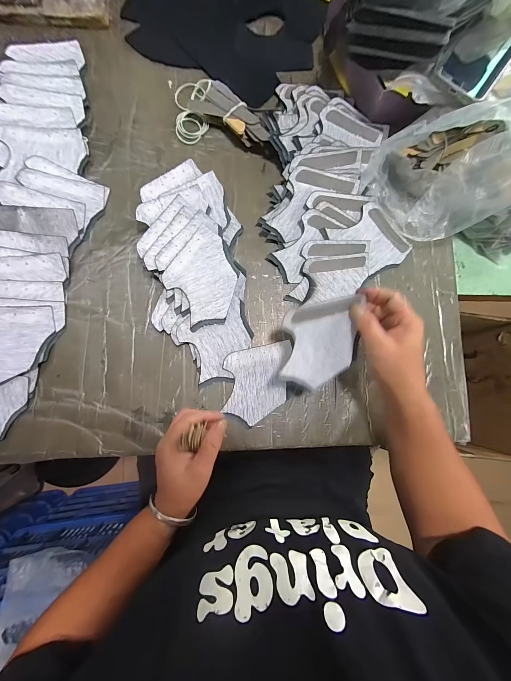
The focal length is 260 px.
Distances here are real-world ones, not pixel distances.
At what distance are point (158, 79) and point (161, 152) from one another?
0.13 m

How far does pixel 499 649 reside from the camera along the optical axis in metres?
0.16

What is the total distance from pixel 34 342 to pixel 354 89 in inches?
24.31

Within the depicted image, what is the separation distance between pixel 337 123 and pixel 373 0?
11.6 centimetres

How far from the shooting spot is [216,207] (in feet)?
1.35

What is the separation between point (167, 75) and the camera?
0.46 metres

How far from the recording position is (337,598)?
0.634ft

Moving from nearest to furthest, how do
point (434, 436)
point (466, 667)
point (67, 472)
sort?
point (466, 667)
point (434, 436)
point (67, 472)

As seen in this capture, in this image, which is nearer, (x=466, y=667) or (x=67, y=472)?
(x=466, y=667)

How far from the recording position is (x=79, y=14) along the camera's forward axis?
44.8 cm

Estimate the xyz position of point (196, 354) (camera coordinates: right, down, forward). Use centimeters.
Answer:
(-8.5, 2.4, 37.5)

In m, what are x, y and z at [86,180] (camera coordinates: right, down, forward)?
(-0.253, -0.236, 0.407)

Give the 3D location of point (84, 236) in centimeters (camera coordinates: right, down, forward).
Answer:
(-25.2, -15.0, 39.6)

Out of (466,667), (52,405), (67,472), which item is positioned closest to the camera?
(466,667)

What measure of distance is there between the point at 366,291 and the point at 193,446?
274mm

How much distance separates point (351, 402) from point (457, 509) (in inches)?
6.39

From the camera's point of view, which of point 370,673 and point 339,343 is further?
point 339,343

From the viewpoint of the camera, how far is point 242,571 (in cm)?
21.7

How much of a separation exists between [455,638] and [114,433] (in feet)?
1.26

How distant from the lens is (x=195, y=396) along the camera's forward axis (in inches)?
14.51

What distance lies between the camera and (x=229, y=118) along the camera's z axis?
1.376ft

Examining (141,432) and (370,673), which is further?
(141,432)

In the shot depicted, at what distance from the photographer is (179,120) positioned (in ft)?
1.44
